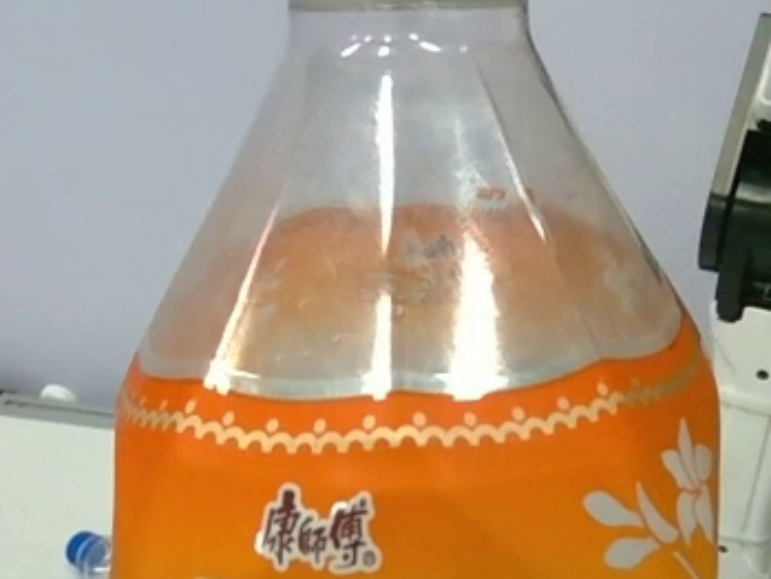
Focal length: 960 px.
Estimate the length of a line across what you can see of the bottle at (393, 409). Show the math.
True span ≈ 5.8 cm
Edges: (121, 408), (717, 412)
Span in the image = √((717 - 121)² + (412 - 408)²) = 596 px
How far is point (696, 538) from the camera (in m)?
0.089
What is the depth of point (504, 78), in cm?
9.1
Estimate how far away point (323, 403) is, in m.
0.081
